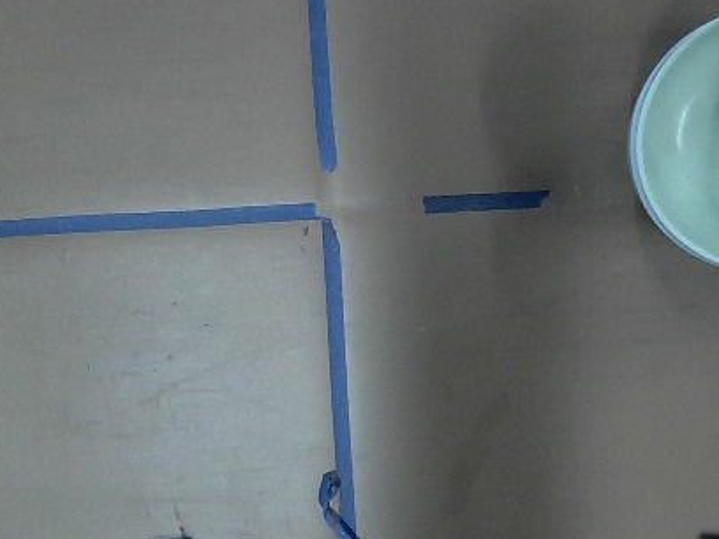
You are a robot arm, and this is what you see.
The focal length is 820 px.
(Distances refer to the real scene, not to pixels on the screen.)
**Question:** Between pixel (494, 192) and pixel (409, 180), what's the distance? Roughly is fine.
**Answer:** Estimated: 5 cm.

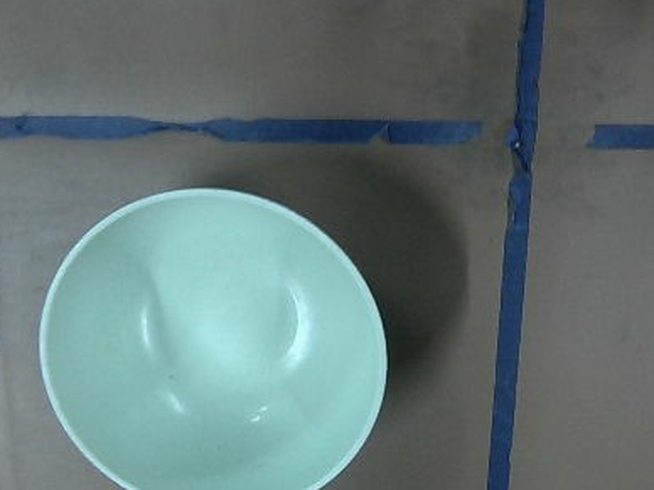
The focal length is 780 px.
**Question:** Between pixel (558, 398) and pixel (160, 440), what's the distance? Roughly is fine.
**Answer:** Estimated: 18 cm.

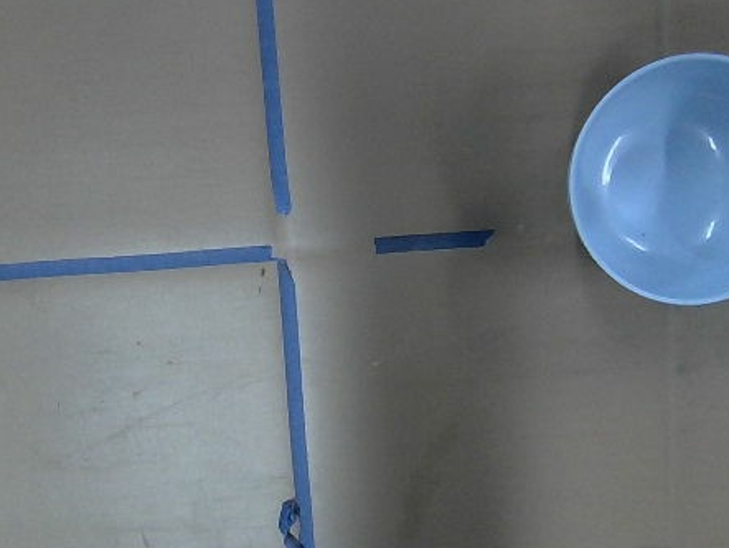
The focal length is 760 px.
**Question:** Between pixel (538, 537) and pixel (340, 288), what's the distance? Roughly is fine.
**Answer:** Estimated: 21 cm.

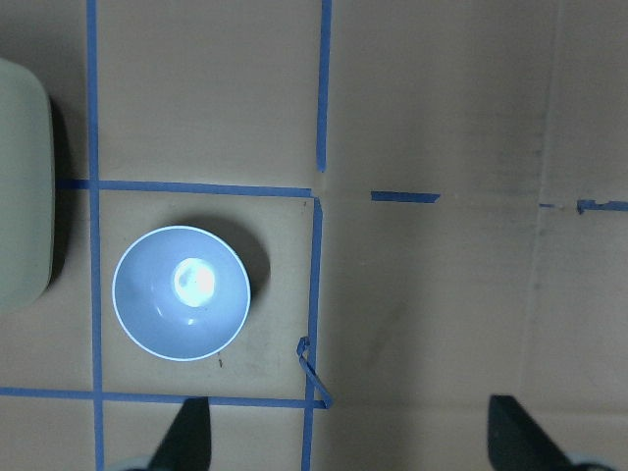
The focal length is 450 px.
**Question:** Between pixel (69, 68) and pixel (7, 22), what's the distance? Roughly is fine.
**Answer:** Estimated: 8 cm.

